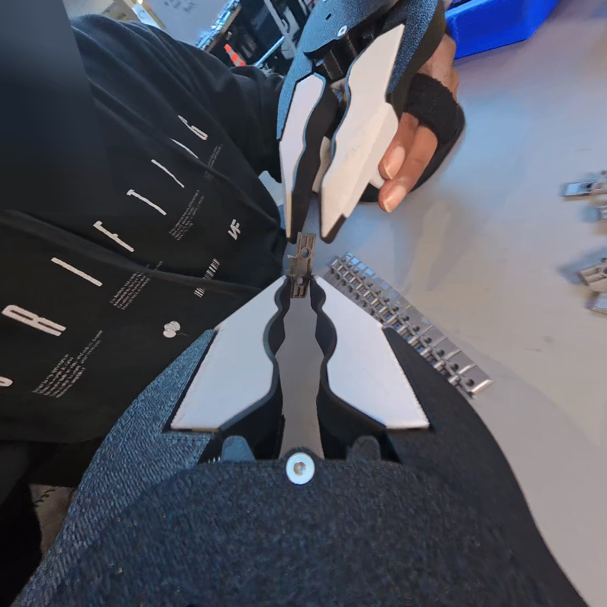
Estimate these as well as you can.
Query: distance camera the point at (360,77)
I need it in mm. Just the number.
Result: 126
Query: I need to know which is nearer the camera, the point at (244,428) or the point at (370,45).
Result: point at (244,428)
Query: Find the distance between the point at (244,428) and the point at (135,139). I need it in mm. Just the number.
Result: 302
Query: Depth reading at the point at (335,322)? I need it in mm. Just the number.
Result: 98
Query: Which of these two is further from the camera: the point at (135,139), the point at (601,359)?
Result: point at (135,139)
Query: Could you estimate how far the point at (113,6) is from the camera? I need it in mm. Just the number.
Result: 3219
